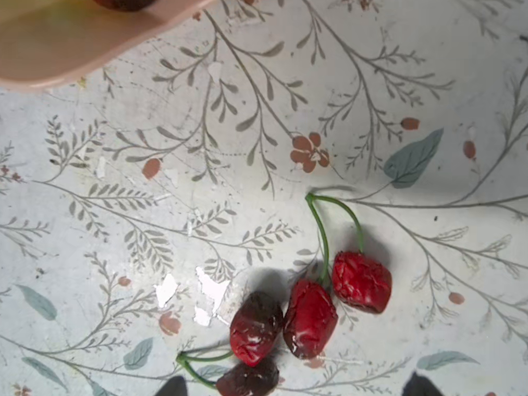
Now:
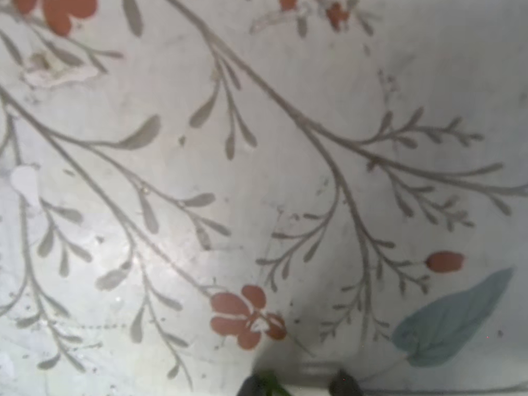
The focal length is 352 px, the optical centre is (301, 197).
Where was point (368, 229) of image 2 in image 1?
[373, 103]
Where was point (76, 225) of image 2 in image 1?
[233, 94]
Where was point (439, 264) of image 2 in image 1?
[407, 125]
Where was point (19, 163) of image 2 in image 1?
[214, 60]
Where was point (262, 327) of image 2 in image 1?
[317, 158]
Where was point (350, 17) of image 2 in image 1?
[369, 5]
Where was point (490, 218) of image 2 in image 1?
[430, 100]
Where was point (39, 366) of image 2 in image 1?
[192, 179]
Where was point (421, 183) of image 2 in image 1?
[398, 81]
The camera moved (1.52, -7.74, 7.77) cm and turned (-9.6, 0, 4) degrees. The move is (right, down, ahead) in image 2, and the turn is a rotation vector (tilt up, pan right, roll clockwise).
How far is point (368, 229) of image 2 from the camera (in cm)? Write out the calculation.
In image 1: (373, 103)
Lens distortion: small, but non-square pixels can throw off triangulation
Depth by eye ~ 7.9 cm
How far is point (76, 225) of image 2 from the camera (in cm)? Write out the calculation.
In image 1: (233, 94)
Lens distortion: small, but non-square pixels can throw off triangulation
Depth by eye ~ 8.1 cm
